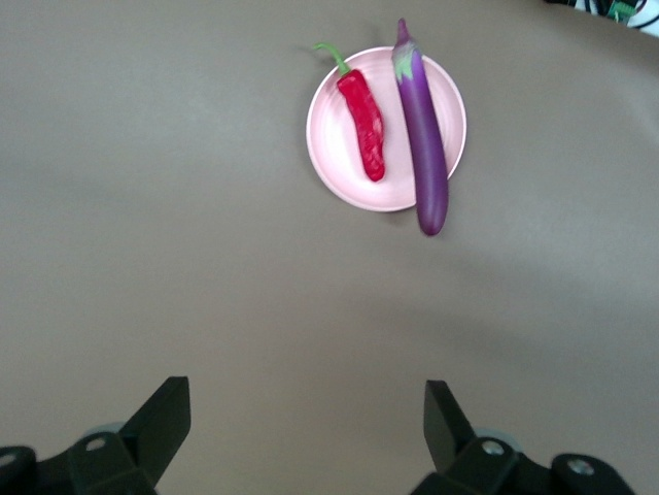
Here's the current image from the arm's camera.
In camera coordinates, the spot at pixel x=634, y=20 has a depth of 50.5 cm.
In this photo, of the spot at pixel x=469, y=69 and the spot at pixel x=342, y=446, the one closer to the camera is the spot at pixel x=469, y=69.
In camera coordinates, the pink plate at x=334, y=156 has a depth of 52.4 cm.
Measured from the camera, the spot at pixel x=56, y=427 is 59.8 cm away.
